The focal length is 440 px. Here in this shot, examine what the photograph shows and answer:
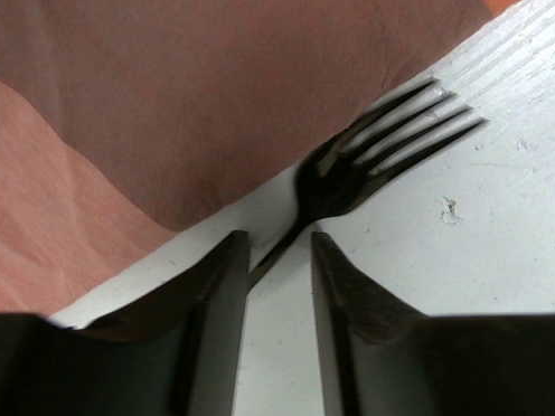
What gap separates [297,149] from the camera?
12.5cm

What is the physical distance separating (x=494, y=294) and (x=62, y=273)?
156 millimetres

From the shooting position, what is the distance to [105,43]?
0.109 m

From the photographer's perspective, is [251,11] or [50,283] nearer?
[251,11]

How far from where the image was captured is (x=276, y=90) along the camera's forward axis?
0.370ft

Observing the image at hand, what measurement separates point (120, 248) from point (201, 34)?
8.0 cm

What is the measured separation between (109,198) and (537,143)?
13.0cm

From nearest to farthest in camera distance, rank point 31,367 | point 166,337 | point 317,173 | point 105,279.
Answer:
point 31,367 < point 166,337 < point 317,173 < point 105,279

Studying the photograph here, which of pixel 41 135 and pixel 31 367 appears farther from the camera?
pixel 41 135

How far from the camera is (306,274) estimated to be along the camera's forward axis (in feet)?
0.515

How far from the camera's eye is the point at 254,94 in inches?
4.47

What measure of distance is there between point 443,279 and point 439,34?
86mm

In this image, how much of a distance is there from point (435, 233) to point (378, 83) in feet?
0.187

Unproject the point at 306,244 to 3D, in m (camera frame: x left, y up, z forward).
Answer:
(-0.010, -0.012, 0.150)

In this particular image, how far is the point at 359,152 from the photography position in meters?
0.129

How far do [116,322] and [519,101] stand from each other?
11.4 cm

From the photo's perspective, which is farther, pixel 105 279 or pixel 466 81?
pixel 105 279

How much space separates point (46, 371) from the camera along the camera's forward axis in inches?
1.44

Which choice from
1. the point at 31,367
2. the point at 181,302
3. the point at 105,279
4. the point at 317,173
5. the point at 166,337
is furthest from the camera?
the point at 105,279

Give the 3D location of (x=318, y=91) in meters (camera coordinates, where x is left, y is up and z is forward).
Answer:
(-0.011, 0.031, 0.113)

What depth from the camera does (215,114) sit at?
0.117m

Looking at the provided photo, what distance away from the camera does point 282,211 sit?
143mm

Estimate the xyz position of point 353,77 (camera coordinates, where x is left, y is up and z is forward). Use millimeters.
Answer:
(-20, 34, 111)
